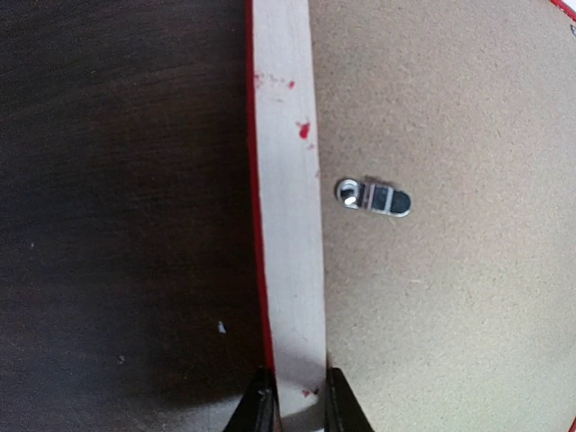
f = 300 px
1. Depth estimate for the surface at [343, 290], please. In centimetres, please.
9.7cm
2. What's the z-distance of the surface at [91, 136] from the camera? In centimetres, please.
7.7cm
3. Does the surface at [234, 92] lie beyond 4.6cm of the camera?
yes
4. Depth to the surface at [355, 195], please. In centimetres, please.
9.3cm
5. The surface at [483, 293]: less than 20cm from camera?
yes
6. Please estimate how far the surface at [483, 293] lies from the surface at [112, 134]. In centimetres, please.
15.2cm
